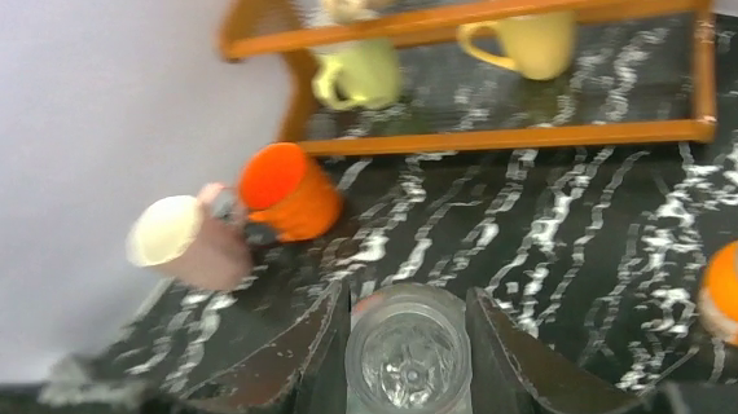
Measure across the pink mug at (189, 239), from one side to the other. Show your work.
Actual span ≈ 9.8 cm
Edge pixels: (189, 196), (189, 283)
Apparent span = 283 − 196 = 87 px
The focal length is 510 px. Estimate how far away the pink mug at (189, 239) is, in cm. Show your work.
Distance from the camera = focal length × actual span ÷ apparent span = 510 × 9.8 ÷ 87 = 57.4 cm
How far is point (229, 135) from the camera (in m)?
0.708
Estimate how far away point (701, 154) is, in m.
0.482
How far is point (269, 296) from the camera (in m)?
0.586
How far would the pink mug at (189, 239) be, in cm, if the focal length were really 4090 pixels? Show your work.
Distance from the camera = focal length × actual span ÷ apparent span = 4090 × 9.8 ÷ 87 = 460.7 cm
